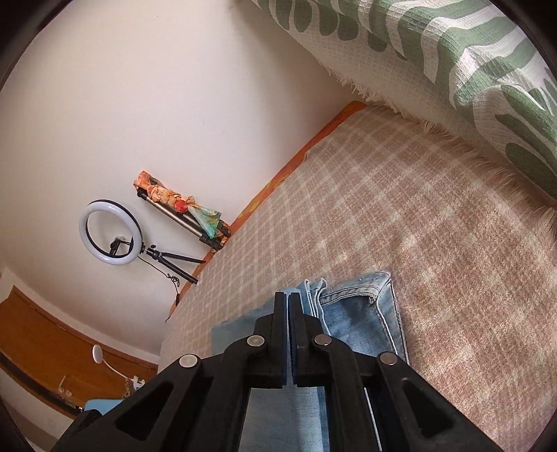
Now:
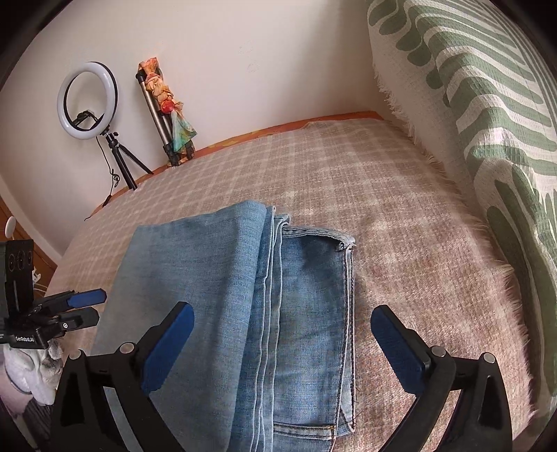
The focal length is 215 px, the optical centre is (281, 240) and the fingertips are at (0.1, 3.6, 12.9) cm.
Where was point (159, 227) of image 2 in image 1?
[229, 325]
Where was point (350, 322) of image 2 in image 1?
[405, 358]
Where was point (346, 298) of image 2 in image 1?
[391, 342]
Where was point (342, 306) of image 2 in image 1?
[390, 350]
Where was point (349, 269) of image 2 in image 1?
[387, 315]
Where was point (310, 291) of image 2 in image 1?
[363, 343]
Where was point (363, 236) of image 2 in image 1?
[397, 263]
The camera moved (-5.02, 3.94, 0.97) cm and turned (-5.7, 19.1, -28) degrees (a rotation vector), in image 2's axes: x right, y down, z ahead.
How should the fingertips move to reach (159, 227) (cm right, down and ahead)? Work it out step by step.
In image 1: (229, 325)
Lens distortion: too large to triangulate
Depth by eye ≈ 22.3 cm
Right of the camera ≈ -14.3 cm
Down from the camera ≈ -1.5 cm
From the fingertips = (right, down, depth) − fingertips = (-14.3, -1.5, 22.3) − (0.1, 3.6, 12.9) = (-14.4, -5.1, 9.4) cm
Between the fingers? no
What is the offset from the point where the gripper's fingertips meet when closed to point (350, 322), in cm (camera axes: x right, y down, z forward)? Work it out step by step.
In image 1: (405, 358)
Lens distortion: noticeable, but triangulation still works here
Without the rotation = (405, 358) rotated by (5.7, -19.1, 28) degrees = (267, 346)
Parallax in x = 267 − 350 = -83 px
Pixels from centre = 267 − 281 = -14 px
Depth = (focal length × move right − pixels from centre × move ahead) ÷ parallax = (215 × (-5.02) − (-14) × 0.97) ÷ (-83) = (-1079.3 − (-13.58)) ÷ (-83) = -1065.72 ÷ (-83) = 12.8 cm
Right of the camera ≈ 4.6 cm
Down from the camera ≈ 5.4 cm
From the fingertips = (right, down, depth) − fingertips = (4.6, 5.4, 12.8) − (0.1, 3.6, 12.9) = (4.5, 1.8, -0.1) cm
Between the fingers? maybe
